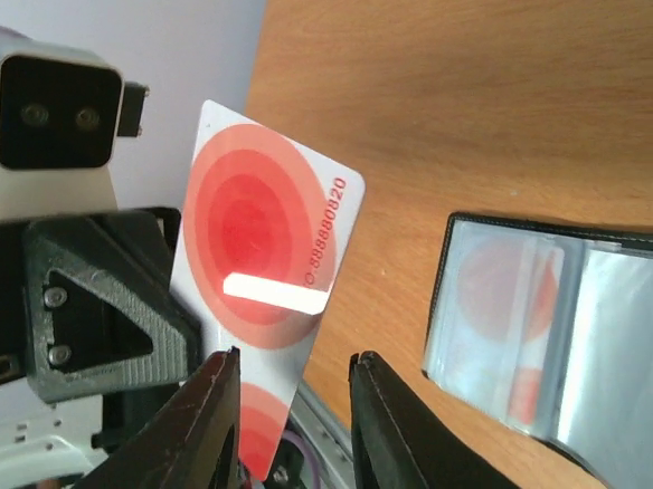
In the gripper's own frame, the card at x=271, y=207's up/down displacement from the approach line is 0.03 m up.
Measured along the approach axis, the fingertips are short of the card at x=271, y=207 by 0.02 m.
